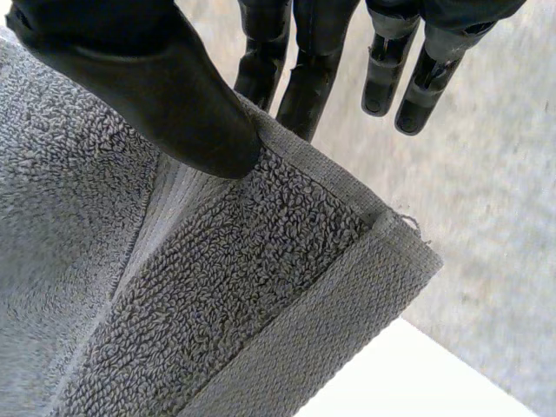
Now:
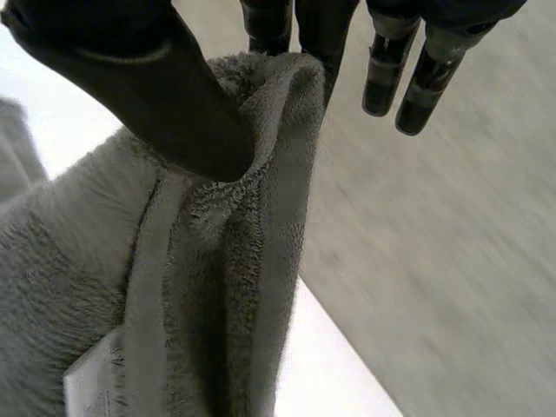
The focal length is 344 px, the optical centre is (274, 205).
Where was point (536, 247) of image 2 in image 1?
[525, 189]
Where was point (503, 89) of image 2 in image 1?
[458, 71]
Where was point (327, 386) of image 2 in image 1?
[393, 354]
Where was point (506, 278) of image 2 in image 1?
[510, 222]
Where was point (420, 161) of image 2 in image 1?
[410, 147]
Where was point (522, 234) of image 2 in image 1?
[511, 183]
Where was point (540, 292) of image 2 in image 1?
[541, 224]
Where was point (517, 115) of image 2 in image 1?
[475, 88]
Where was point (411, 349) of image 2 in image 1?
[452, 305]
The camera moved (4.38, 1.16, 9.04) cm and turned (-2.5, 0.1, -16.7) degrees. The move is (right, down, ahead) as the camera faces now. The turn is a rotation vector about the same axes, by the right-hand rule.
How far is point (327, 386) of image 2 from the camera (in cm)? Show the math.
Same point in image 1: (393, 354)
Lens distortion: small
With the camera's turn undone = (393, 354) rotated by (2.5, -0.1, 16.7) degrees = (345, 364)
Parallax in y = 364 - 386 = -22 px
Pixels from centre = 364 - 205 = 159 px
Depth = (focal length * move down - pixels from centre * move ahead) / parallax = (344 * 1.16 - 159 * 9.04) / (-22) = (399.04 - 1437.36) / (-22) = -1038.32 / (-22) = 47.2 cm
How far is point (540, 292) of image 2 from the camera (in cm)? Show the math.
Same point in image 1: (541, 224)
Lens distortion: small
With the camera's turn undone = (541, 224) rotated by (2.5, -0.1, 16.7) degrees = (524, 284)
Parallax in x = 524 - 540 = -16 px
Pixels from centre = 524 - 274 = 250 px
Depth = (focal length * move right - pixels from centre * move ahead) / parallax = (344 * 4.38 - 250 * 9.04) / (-16) = (1506.72 - 2260) / (-16) = -753.28 / (-16) = 47.1 cm
